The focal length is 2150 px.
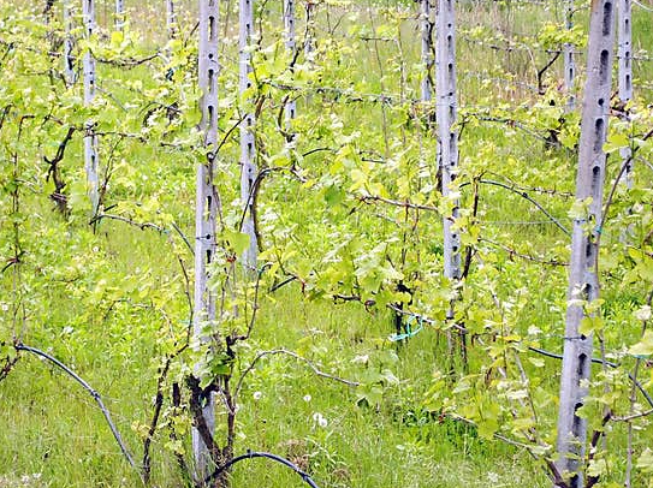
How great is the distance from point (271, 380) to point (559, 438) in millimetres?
3144

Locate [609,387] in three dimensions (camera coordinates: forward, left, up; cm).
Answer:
(663, -87, -44)

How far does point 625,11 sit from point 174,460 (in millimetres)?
9060

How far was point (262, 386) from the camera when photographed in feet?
35.9

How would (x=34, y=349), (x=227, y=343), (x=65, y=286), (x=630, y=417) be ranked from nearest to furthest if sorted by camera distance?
(x=630, y=417), (x=227, y=343), (x=34, y=349), (x=65, y=286)

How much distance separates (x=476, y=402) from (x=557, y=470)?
0.61m

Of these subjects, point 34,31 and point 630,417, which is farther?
point 34,31

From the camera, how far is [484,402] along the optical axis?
6.73 m

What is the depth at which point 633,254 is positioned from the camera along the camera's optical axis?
6.60 m

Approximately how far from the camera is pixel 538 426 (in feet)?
22.7

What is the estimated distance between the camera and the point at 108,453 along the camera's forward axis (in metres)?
10.1

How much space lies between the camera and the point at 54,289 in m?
14.0

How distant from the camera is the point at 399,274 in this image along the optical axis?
7.09 meters

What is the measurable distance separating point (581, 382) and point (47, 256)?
5710 millimetres

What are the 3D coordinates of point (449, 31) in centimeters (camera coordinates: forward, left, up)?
(1199, -68, 118)

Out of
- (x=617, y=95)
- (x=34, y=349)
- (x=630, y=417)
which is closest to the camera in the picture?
(x=630, y=417)

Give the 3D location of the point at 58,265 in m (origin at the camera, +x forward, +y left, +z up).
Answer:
(13.70, 1.71, -0.13)

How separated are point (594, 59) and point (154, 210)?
2.24 meters

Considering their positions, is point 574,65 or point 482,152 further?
point 574,65

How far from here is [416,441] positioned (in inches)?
414

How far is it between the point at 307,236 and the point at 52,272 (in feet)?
15.5

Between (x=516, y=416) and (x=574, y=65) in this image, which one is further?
(x=574, y=65)

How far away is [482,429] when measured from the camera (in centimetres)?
673
